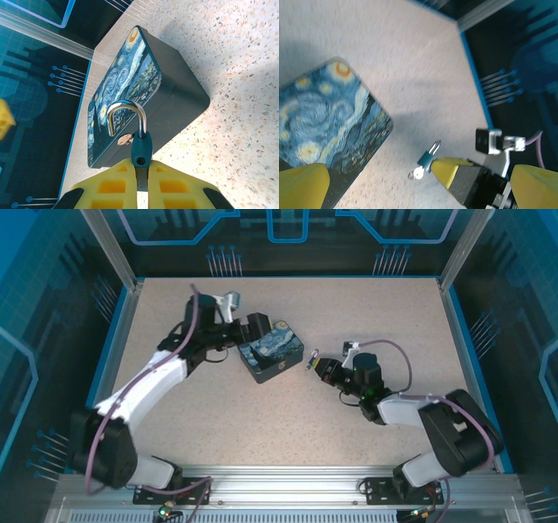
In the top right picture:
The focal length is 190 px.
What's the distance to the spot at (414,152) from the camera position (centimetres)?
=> 40.1 cm
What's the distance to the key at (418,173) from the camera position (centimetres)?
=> 26.9 cm
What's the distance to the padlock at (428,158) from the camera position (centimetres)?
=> 27.3 cm
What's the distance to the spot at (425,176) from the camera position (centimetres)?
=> 40.3 cm
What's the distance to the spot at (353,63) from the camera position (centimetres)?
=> 35.2 cm
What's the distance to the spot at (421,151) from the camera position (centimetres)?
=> 41.6 cm
